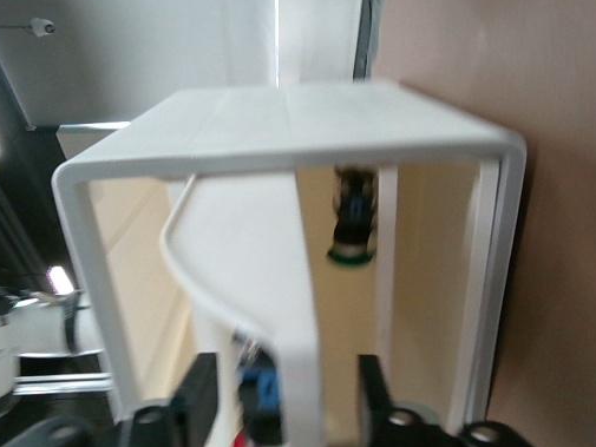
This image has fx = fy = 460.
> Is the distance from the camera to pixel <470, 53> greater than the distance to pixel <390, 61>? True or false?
False
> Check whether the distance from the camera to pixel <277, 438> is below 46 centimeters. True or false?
True
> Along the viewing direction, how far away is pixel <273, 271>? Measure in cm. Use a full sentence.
From where the picture was taken, pixel <273, 271> is about 16.8 centimeters away.
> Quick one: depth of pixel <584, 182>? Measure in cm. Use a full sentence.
Looking through the camera, pixel <584, 182> is about 24.2 centimeters away.
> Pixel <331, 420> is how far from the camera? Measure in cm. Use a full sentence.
Seen from the camera, pixel <331, 420> lies at a depth of 41.9 centimeters.
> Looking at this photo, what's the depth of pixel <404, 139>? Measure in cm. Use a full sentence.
Pixel <404, 139> lies at roughly 28.2 centimeters from the camera.
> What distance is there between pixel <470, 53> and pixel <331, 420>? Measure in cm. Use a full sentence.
The distance of pixel <470, 53> from pixel <331, 420> is about 34.6 centimeters.
